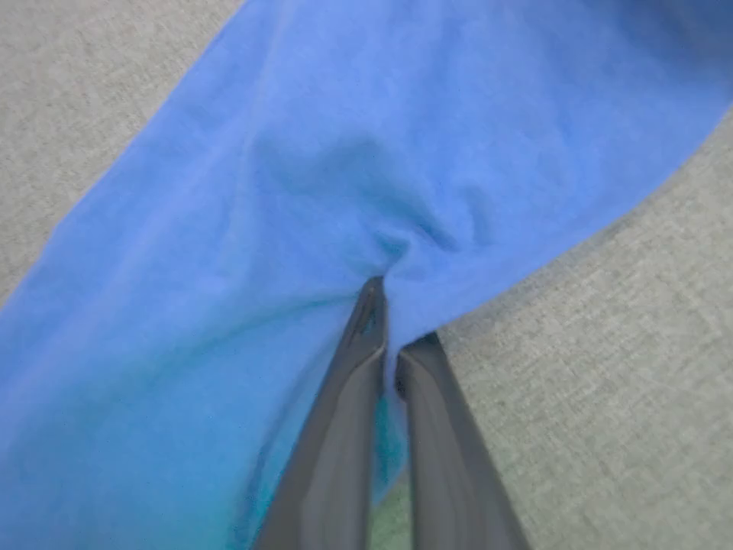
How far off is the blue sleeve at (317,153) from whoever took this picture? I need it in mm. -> 94
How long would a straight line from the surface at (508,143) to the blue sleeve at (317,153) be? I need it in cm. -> 5.1
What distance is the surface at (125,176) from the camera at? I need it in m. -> 0.104
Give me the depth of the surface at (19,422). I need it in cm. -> 9.1
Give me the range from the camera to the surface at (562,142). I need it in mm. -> 97
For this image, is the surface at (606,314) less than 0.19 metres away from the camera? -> Yep
